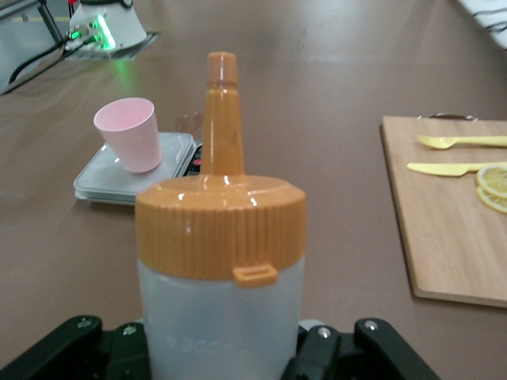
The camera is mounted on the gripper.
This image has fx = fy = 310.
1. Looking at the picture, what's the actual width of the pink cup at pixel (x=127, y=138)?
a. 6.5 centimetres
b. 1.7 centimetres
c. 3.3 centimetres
a
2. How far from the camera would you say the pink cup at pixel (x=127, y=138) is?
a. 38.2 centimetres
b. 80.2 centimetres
a
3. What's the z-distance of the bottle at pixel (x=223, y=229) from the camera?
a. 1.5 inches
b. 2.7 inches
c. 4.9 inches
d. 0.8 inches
b
